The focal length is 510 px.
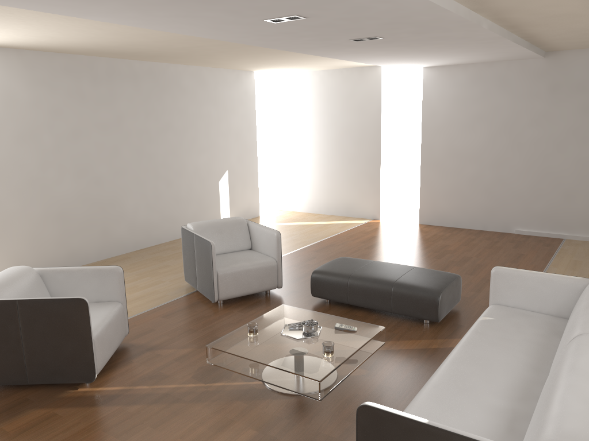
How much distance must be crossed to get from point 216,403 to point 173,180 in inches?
192

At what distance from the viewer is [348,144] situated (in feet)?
29.4

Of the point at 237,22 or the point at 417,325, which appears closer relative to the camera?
the point at 237,22

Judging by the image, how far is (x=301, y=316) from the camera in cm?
388

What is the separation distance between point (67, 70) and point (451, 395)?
18.4 ft

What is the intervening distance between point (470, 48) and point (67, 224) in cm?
521

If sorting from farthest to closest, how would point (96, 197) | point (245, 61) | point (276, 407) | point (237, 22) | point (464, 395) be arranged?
1. point (245, 61)
2. point (96, 197)
3. point (237, 22)
4. point (276, 407)
5. point (464, 395)

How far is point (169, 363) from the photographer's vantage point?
12.5ft

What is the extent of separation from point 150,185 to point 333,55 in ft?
10.3

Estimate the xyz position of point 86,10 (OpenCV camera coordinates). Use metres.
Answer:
(-1.37, -1.38, 3.35)

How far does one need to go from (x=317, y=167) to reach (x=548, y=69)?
13.2 feet

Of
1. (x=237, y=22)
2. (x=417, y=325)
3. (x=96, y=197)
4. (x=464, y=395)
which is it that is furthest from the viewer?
(x=96, y=197)

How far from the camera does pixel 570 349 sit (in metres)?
2.42

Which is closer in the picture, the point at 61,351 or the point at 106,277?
the point at 61,351

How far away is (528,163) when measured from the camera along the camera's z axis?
7.38 meters

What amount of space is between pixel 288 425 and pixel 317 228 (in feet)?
17.7

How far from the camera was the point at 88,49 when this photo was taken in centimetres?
576

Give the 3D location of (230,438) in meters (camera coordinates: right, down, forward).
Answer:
(-0.36, 1.25, 2.91)

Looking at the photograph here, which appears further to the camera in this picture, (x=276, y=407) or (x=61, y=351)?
(x=61, y=351)

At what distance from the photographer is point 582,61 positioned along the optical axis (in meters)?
6.78

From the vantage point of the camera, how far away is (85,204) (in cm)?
645

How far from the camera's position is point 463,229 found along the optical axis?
26.1 feet

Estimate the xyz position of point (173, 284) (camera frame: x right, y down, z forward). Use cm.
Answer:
(-134, 71, 566)
